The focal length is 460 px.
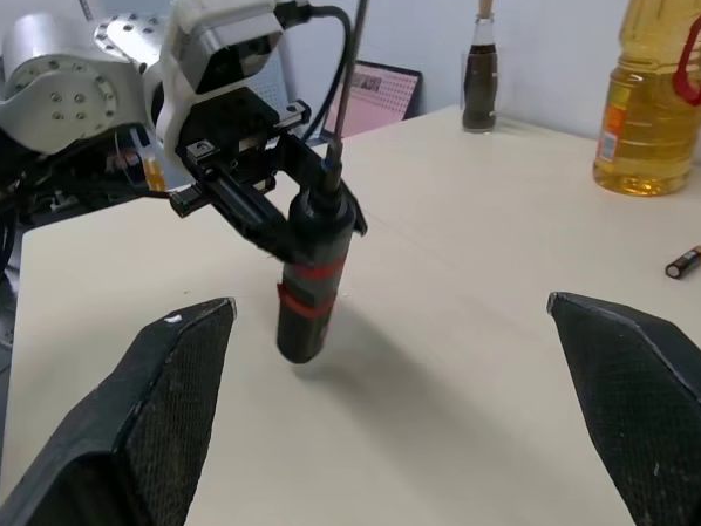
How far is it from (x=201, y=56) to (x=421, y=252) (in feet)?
1.069

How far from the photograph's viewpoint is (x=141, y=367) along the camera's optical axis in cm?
6.7

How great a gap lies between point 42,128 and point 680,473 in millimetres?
321

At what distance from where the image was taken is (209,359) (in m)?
0.086

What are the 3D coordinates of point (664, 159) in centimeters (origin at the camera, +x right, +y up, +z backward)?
(34.9, 11.5, -51.3)

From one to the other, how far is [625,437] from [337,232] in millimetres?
161

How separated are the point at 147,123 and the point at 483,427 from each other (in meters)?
0.282

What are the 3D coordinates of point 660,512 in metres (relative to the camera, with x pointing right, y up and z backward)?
(0.045, -0.036, -0.066)

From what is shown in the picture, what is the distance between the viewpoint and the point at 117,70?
258mm

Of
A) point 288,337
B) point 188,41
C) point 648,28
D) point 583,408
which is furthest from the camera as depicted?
point 648,28

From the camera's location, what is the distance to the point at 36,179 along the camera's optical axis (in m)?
0.302

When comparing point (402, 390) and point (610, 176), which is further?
point (610, 176)

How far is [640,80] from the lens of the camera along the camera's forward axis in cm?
48.9

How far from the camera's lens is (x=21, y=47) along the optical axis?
0.249 m

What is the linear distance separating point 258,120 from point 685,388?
22.2cm

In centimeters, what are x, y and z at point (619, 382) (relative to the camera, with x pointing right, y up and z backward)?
(4.5, -2.0, -7.7)

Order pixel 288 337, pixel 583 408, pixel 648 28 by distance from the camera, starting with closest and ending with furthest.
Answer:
pixel 583 408
pixel 288 337
pixel 648 28

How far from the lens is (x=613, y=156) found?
0.536 m

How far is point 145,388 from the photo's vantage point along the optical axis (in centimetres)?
6.3

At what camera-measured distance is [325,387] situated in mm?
333

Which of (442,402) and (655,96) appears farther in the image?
(655,96)

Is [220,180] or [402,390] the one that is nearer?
[220,180]
